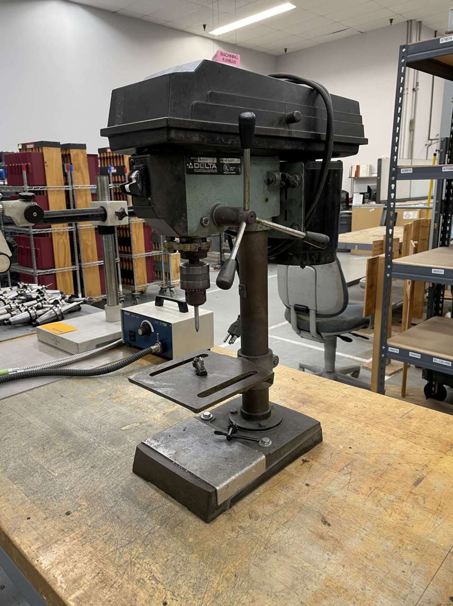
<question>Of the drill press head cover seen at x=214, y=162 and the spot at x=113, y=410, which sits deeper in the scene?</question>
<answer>The more distant is the spot at x=113, y=410.</answer>
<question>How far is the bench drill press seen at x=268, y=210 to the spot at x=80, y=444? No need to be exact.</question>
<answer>Somewhere around 0.45 m.</answer>
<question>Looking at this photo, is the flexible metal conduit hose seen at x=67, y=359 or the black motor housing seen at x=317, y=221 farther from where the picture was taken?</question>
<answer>Farther: the flexible metal conduit hose</answer>
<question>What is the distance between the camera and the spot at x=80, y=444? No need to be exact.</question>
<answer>Close to 0.93 m.</answer>
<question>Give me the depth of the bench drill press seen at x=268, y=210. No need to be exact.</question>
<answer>0.90 m or so.</answer>
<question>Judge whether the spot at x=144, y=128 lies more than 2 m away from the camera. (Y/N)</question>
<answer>N</answer>
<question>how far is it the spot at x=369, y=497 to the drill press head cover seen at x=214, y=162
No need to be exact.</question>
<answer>I get 0.48 m.</answer>
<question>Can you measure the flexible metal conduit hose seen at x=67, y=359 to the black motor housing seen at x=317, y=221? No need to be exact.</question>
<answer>It comes to 0.57 m.</answer>
